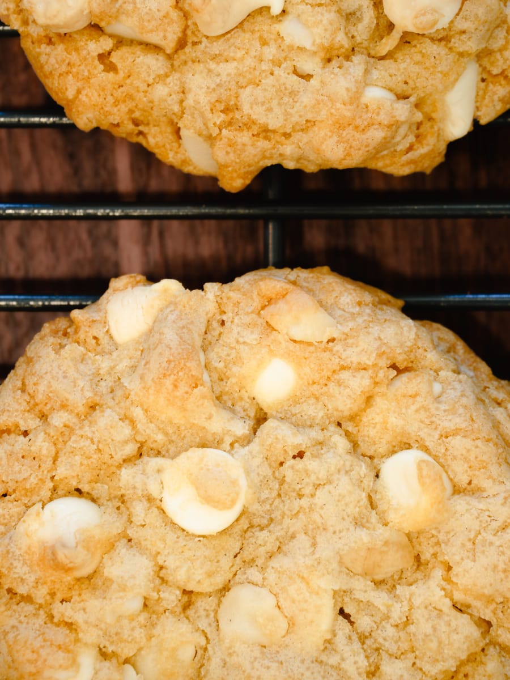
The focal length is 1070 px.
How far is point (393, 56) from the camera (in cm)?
13.8
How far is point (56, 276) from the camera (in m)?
0.170
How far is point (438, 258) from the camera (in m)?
0.170
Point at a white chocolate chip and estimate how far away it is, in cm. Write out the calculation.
Position in the image: (203, 490)
Edge pixels: (194, 534), (212, 449)
Size in pixels = sqrt((212 - 194)^2 + (534 - 449)^2) = 87 px
Real size ≈ 1.0 cm
Depth = focal length * real size / size in pixels = 1070 * 1.0 / 87 = 12.3 cm
